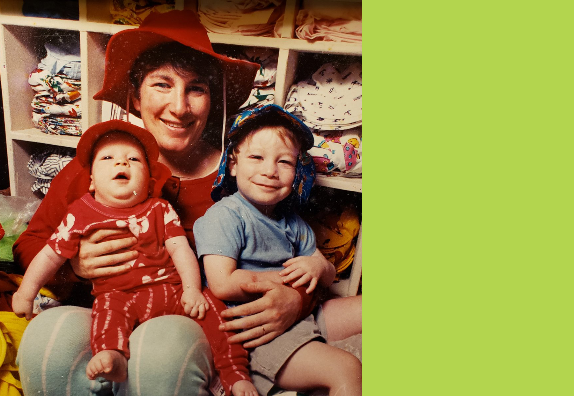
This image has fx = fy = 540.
From this vantage point, how far off is the baby's red outfit? No need to be exact. Tell me briefly.
The depth is 1014 mm.

Tell me how far into the scene the red sun hat @ [162, 34] sits, measured from the camera. No need to be exact. Tell me briefly.
I'd estimate 1008 mm.

Not the length, the width: how wide is the patterned sun hat @ [269, 121]? No need to be exact. Tell me briefly.
About 182 mm across.

How wide is the red sun hat @ [162, 34], so I know how far to open the claw? No need to be exact. Tell me briefly.
I'd say 289 mm.

For my lab report, what is the width of the baby's red outfit? No need to be exact. Tell me briefly.
It measures about 261 mm.

How far apart are the baby's red outfit @ [142, 279] and the patterned sun hat @ [269, 121] in real space, point to point? No need to be exact. Tell me briefly.
I'd say 380 mm.

i need the depth for the patterned sun hat @ [269, 121]
No need to be exact. Tell me briefly.
1024 mm from the camera.

